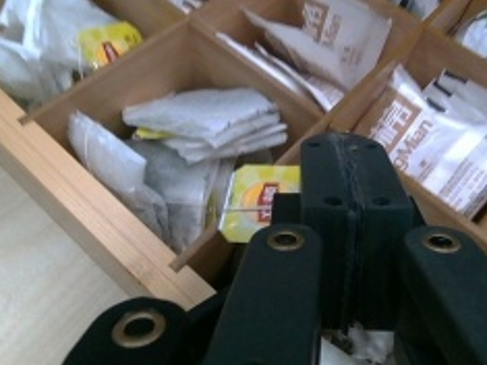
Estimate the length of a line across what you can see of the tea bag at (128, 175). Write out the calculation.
Real size ≈ 4.6 cm
Opposite edges: (69, 120), (167, 212)
Size in pixels = √((167 − 69)² + (212 − 120)²) = 134 px
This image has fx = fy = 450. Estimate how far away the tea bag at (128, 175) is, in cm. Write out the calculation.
Depth = focal length × real size / size in pixels = 450 × 4.6 / 134 = 15.4 cm
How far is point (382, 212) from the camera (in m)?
0.08
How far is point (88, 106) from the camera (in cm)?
15.9
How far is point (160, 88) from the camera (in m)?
0.19
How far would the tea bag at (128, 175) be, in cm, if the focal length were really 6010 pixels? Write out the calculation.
Depth = focal length × real size / size in pixels = 6010 × 4.6 / 134 = 206.3 cm
